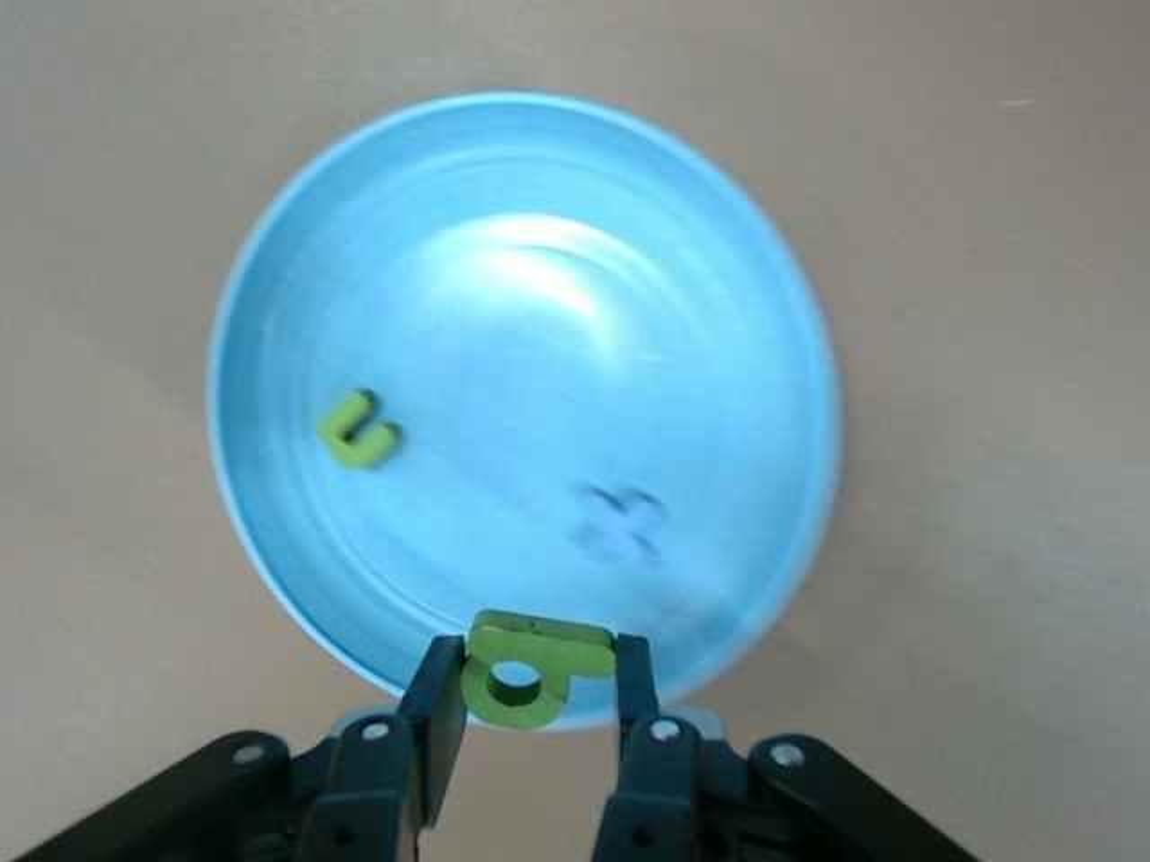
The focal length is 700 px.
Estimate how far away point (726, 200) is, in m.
0.195
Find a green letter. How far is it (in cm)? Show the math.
Location: (523, 661)
Edge pixels: (528, 729), (546, 619)
Apparent size = sqrt((546 - 528)^2 + (729 - 619)^2) = 111 px
Physical size: about 2.4 cm
Depth = focal length * physical size / apparent size = 700 * 2.4 / 111 = 15.1 cm
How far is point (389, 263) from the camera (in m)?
0.229
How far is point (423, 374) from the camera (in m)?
0.237
